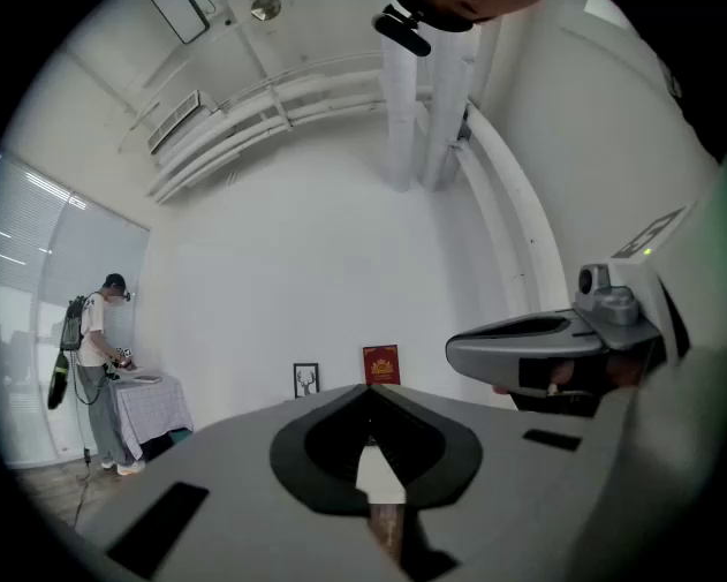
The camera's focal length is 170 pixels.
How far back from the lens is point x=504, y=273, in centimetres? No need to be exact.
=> 58
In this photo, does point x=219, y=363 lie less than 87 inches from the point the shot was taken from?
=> yep
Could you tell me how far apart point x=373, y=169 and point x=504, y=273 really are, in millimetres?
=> 1093
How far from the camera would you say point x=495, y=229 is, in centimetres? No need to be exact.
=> 59
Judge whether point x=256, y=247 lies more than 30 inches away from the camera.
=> yep
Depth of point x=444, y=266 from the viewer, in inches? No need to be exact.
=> 36
